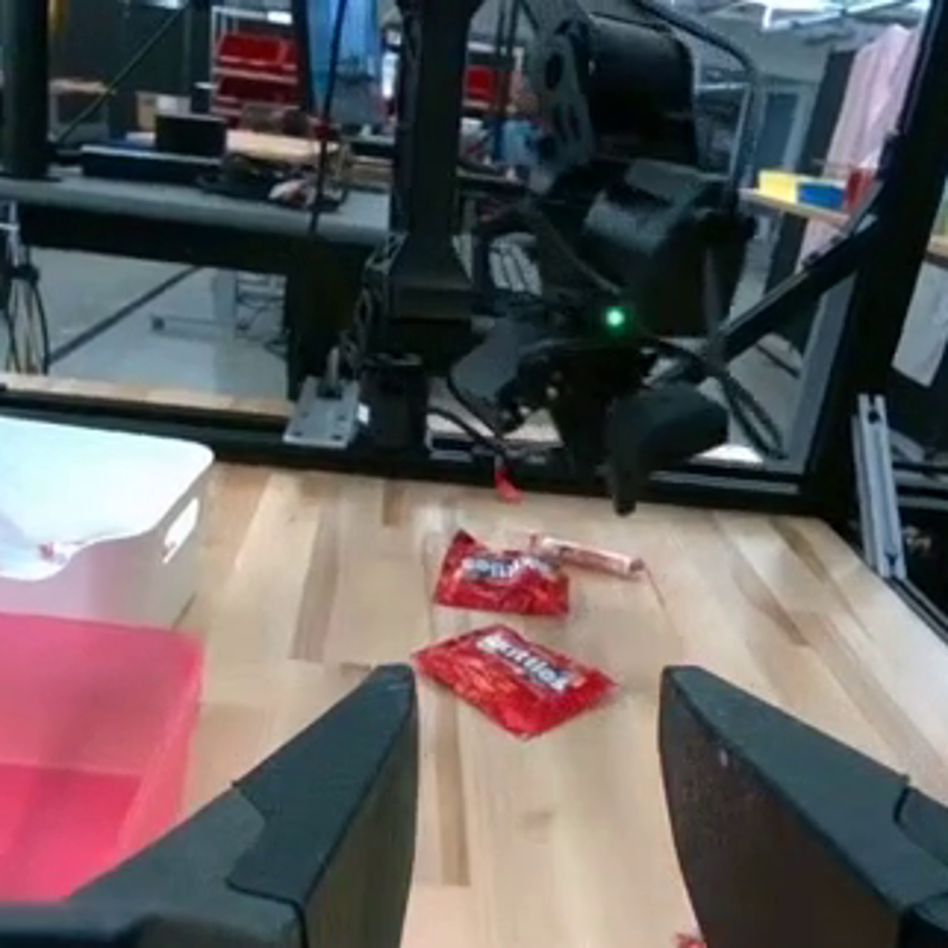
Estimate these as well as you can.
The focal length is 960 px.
How far off is the pink basket at (x=25, y=716) from the hand's fingertips? Reply in plain English.
Estimated at 0.340 m.
Would the red candy packet at (x=510, y=675) remain out ahead of the end effector after it moves 0.2 m forward? Yes or no?
yes
